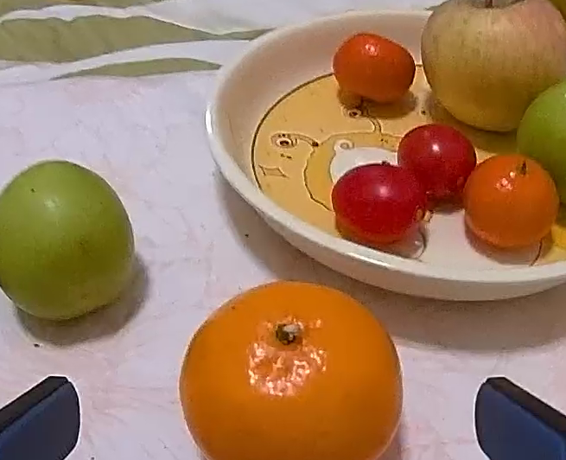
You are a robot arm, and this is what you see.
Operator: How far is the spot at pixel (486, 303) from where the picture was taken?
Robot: About 225 millimeters
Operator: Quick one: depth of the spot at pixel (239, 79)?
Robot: About 288 millimeters
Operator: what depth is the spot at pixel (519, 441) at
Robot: About 110 millimeters
